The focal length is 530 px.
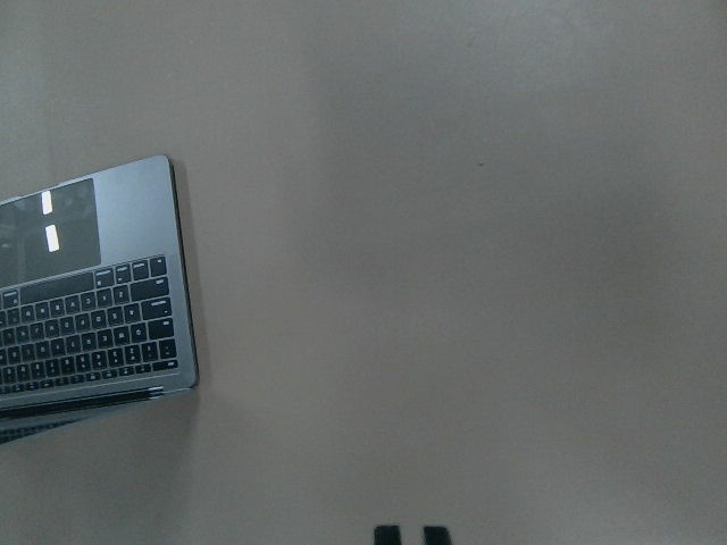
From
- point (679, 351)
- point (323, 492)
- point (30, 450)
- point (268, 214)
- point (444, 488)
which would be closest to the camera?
point (679, 351)

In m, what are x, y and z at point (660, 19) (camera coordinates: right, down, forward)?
(0.207, -0.176, 0.366)

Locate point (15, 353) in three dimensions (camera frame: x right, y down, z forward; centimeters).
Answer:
(-34.5, 8.2, 51.6)

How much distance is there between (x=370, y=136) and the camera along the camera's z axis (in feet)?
1.40

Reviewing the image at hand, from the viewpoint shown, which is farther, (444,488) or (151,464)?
(151,464)

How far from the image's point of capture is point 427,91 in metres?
0.41

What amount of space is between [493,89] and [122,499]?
47.9cm

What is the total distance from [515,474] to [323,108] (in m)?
0.32

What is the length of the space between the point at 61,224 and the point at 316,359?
0.952 ft

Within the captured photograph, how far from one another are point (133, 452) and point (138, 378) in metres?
0.07

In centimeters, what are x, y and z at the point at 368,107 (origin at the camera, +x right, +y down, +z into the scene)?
(0.3, -13.4, 42.9)

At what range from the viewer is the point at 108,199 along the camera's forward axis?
492 mm

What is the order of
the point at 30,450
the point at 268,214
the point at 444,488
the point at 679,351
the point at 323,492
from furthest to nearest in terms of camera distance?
the point at 30,450 > the point at 268,214 > the point at 323,492 > the point at 444,488 > the point at 679,351

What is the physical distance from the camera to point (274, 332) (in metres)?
0.44

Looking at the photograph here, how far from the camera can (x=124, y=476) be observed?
48.1 cm

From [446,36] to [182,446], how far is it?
16.16 inches

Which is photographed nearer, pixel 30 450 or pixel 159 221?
pixel 159 221

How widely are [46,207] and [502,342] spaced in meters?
0.45

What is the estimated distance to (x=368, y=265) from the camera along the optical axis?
421 millimetres

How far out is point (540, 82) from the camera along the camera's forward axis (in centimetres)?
38.8

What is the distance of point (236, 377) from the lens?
17.76 inches

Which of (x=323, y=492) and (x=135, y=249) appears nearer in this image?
(x=323, y=492)

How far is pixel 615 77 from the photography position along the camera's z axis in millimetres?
373
